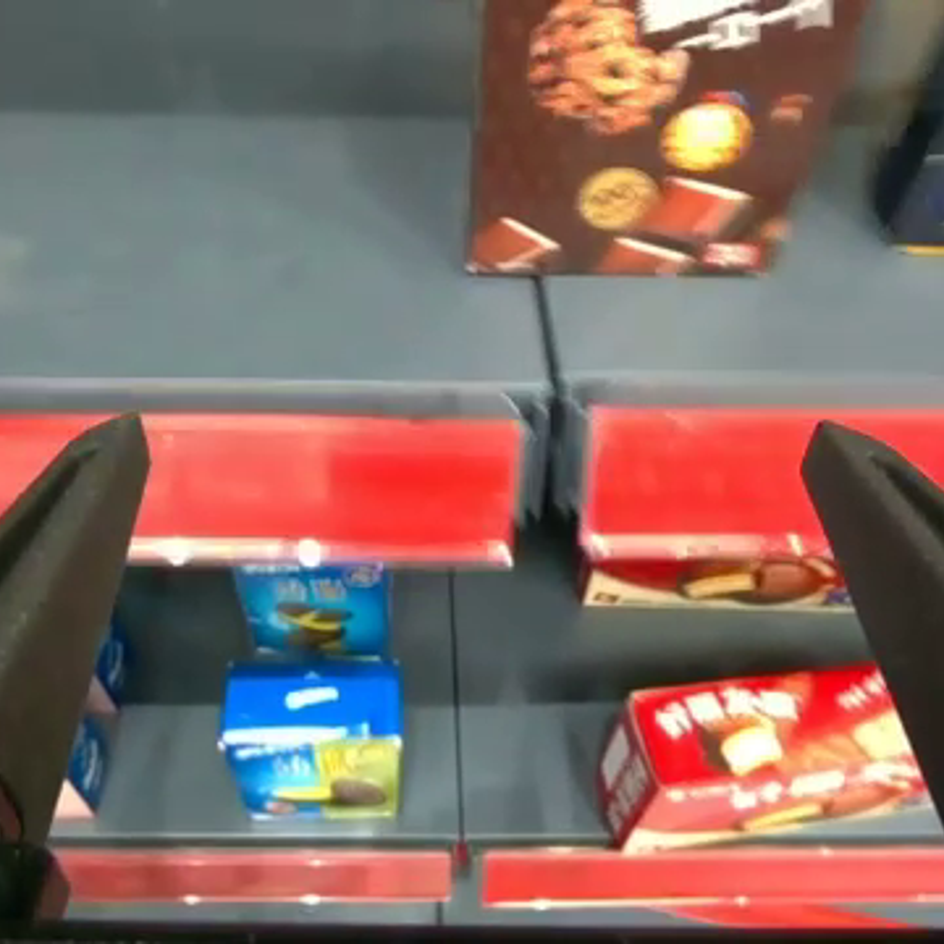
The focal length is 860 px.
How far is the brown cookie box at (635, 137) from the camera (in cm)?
22.4
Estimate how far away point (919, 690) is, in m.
0.10
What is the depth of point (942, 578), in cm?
9.2
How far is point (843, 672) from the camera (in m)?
0.51
